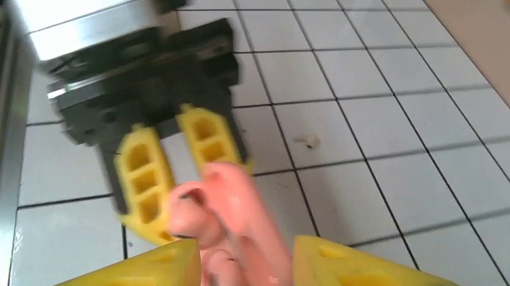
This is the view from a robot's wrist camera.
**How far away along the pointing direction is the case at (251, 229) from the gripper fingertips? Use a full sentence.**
The remaining forward travel before the fingers are even with the case at (251, 229) is 3.0 centimeters.

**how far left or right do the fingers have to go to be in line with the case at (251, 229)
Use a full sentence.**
Lining my fingers up with the case at (251, 229) takes a sideways move of 0.3 centimeters right.

